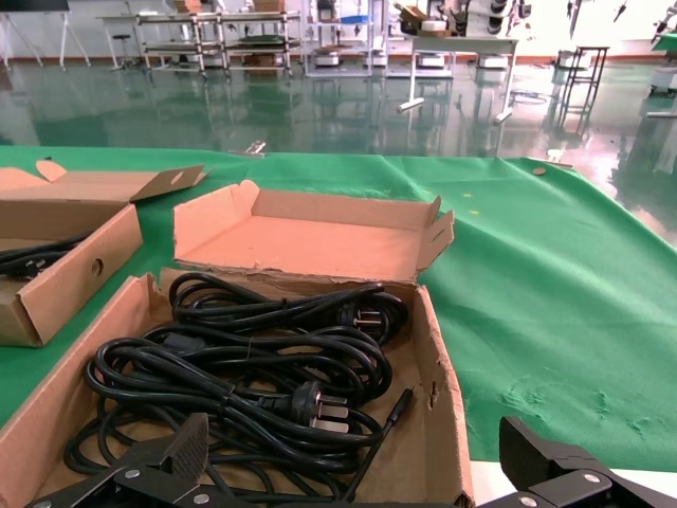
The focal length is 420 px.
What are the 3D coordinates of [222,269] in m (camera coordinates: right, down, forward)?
(-0.106, 0.012, 0.372)

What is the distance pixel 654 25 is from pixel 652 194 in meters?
2.840

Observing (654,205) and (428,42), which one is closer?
(654,205)

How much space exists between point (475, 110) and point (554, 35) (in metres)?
1.335

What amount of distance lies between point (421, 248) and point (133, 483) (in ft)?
1.231

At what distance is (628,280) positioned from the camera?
412 mm

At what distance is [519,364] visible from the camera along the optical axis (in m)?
0.325

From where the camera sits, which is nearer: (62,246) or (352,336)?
(352,336)

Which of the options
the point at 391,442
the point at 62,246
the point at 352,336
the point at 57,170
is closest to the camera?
the point at 391,442

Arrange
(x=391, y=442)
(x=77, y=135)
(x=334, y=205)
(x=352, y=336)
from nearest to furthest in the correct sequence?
(x=391, y=442)
(x=352, y=336)
(x=334, y=205)
(x=77, y=135)

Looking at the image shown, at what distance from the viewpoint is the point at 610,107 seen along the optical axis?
11.025 ft

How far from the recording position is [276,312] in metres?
0.314

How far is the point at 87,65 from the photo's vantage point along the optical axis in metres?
5.404

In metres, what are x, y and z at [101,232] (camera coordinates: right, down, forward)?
(-0.235, -0.023, 0.404)

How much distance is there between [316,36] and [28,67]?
3.831 meters

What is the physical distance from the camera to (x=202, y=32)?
4.819 metres

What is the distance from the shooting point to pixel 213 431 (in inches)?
10.44

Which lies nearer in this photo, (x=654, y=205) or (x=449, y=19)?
(x=654, y=205)

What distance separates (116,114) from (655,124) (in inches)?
170.31

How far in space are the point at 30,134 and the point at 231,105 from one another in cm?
158.8

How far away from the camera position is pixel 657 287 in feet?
1.323

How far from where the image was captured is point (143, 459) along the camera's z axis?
0.108 m

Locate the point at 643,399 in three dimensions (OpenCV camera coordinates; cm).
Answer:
(21.8, 10.3, 29.4)
